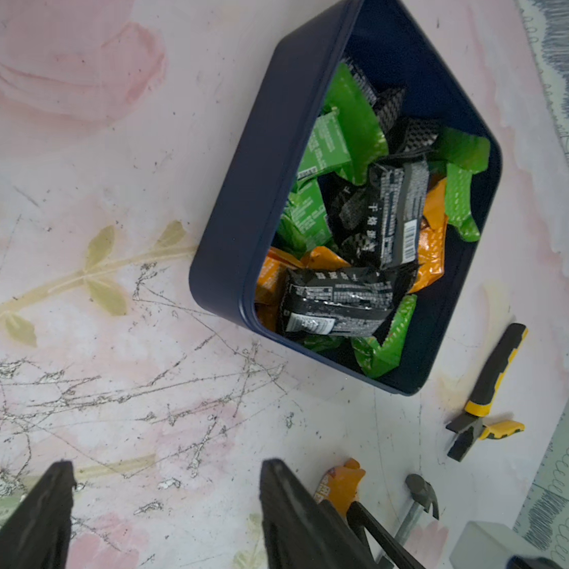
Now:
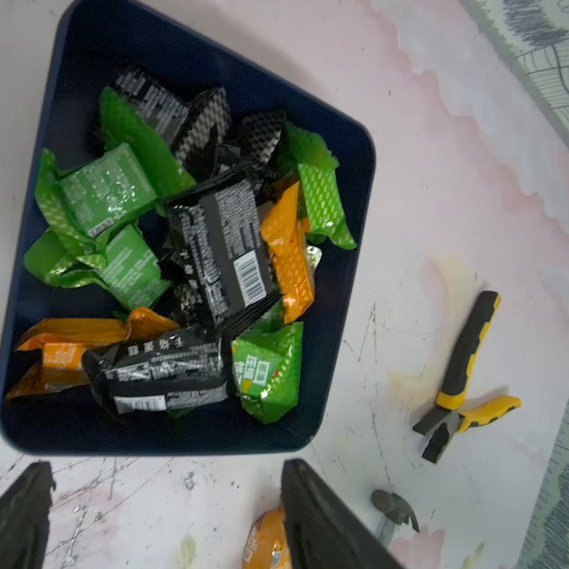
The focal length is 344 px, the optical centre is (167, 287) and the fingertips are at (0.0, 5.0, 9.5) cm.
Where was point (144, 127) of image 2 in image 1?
[358, 100]
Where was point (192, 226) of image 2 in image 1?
[391, 184]
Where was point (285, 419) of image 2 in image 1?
[385, 376]
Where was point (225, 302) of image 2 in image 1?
[391, 254]
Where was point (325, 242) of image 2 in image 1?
[451, 232]
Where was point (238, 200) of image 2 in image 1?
[420, 175]
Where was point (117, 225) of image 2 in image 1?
[315, 175]
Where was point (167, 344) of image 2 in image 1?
[346, 277]
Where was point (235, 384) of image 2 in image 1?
[388, 323]
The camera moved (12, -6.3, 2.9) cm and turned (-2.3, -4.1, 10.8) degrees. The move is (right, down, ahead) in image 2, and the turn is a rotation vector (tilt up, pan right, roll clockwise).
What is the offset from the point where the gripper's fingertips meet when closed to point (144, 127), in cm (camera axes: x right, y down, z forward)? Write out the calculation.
In image 1: (358, 100)
Lens distortion: small
With the camera's turn undone = (358, 100) rotated by (2.3, 4.1, -10.8) degrees = (354, 36)
Parallax in x = 354 − 144 = 210 px
Pixels from centre = 354 − 167 = 187 px
Depth = (focal length × move right − pixels from centre × move ahead) ÷ parallax = (344 × 12 − 187 × 2.9) ÷ 210 = (4128 − 542.3) ÷ 210 = 3585.7 ÷ 210 = 17.1 cm
Right of the camera ≈ -1.1 cm
Down from the camera ≈ -7.5 cm
Offset = (right, down, depth) − fingertips = (-1.1, -7.5, 17.1) − (0.0, 5.0, 9.5) = (-1.1, -12.5, 7.6) cm
Would closing now pinch that exact spot? no
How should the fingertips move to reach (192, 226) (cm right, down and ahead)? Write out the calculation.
In image 1: (391, 184)
Lens distortion: small
With the camera's turn undone = (391, 184) rotated by (2.3, 4.1, -10.8) degrees = (405, 118)
Parallax in x = 405 − 192 = 213 px
Pixels from centre = 405 − 167 = 238 px
Depth = (focal length × move right − pixels from centre × move ahead) ÷ parallax = (344 × 12 − 238 × 2.9) ÷ 213 = (4128 − 690.2) ÷ 213 = 3437.8 ÷ 213 = 16.1 cm
Right of the camera ≈ 1.2 cm
Down from the camera ≈ -2.7 cm
Offset = (right, down, depth) − fingertips = (1.2, -2.7, 16.1) − (0.0, 5.0, 9.5) = (1.2, -7.7, 6.6) cm
Would closing now pinch that exact spot? no
